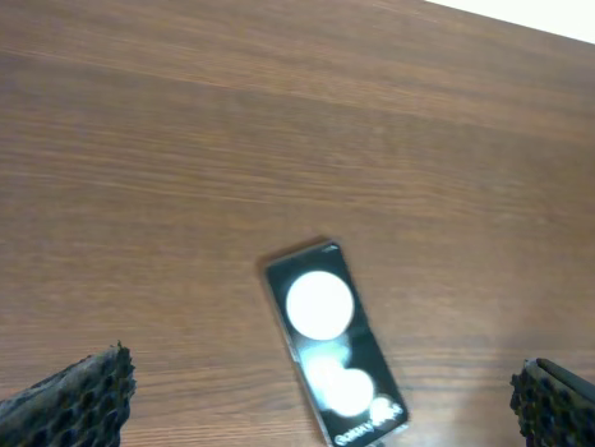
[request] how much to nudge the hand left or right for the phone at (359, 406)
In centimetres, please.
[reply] right 2 centimetres
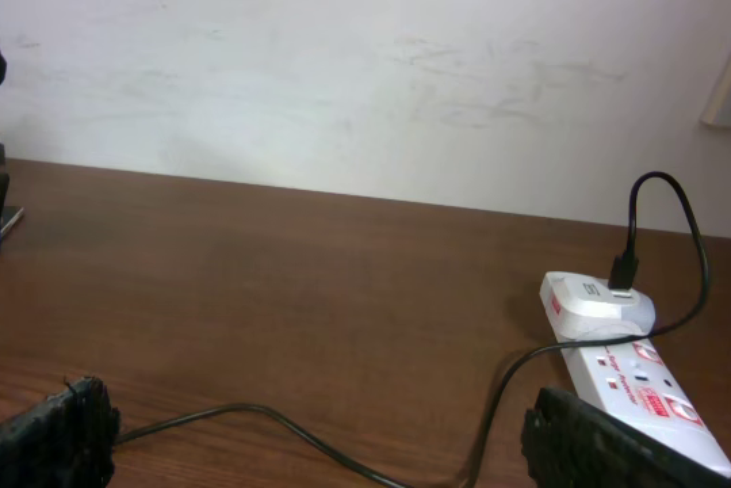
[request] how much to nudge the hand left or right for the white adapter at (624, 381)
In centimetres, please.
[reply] right 21 centimetres
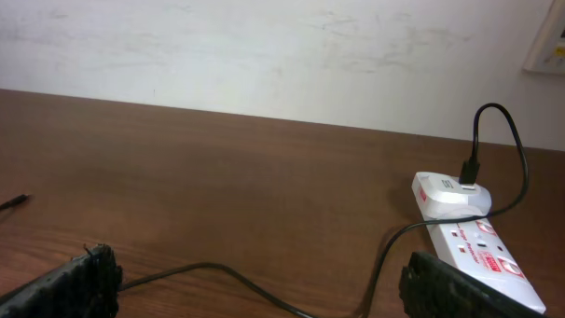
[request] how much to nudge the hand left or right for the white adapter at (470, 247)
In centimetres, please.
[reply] right 21 centimetres
